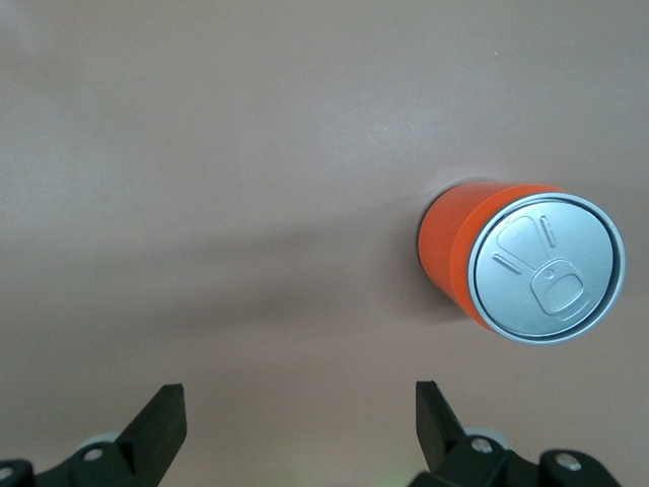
From this vantage point, how far off is the spot at pixel [460, 441]?
(A) 5.5 centimeters
(B) 10.7 centimeters
(C) 20.5 centimeters
-> B
Which is the far one, the spot at pixel [470, 303] or the spot at pixel [448, 20]?
(A) the spot at pixel [470, 303]
(B) the spot at pixel [448, 20]
-> B
Find the depth of the spot at pixel [479, 85].
(A) 95.8 centimeters
(B) 56.8 centimeters
-> B
Along the viewing direction, how far away is the spot at pixel [150, 184]?
(A) 59.5 centimeters
(B) 116.0 centimeters
-> A
What's the distance from my viewpoint to the spot at pixel [545, 287]?
(A) 19.3 centimeters
(B) 41.2 centimeters
(C) 9.1 centimeters
-> B
Judging from the image, how far is the spot at pixel [448, 20] from the spot at pixel [545, 287]?
(A) 39.3 centimeters
(B) 64.7 centimeters
-> A
Say the depth of the spot at pixel [458, 267].
(A) 43.4 centimeters
(B) 91.1 centimeters
-> A
